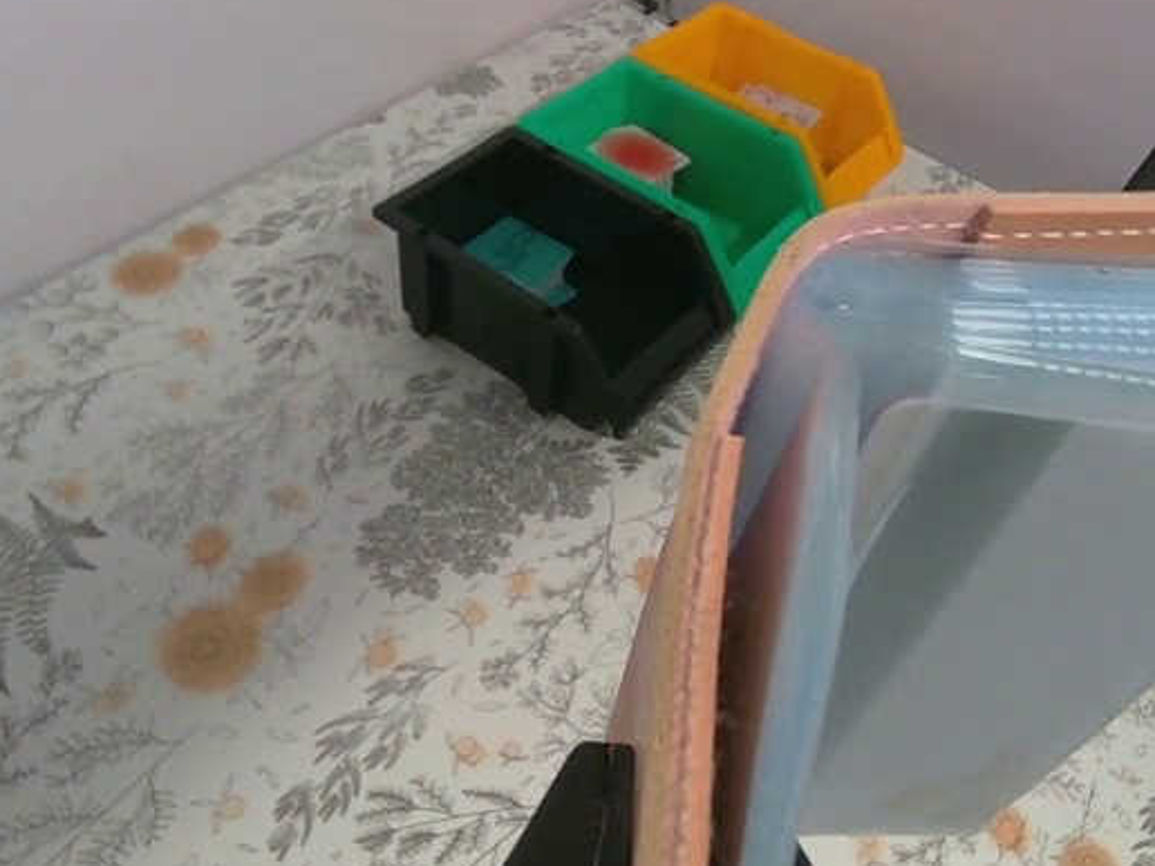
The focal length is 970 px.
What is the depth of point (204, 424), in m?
0.522
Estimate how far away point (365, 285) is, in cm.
60.6
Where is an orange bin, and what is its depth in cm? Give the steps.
Location: (726, 52)
Edges: (691, 15), (892, 169)
Apparent size = sqrt((892 - 691)**2 + (169 - 15)**2) = 253 px
Real size ~ 18.7 cm
Depth = focal length * real size / apparent size = 970 * 18.7 / 253 = 71.7 cm
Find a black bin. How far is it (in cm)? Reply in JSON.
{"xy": [587, 350], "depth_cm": 49.8}
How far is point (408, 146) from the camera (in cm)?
70.0
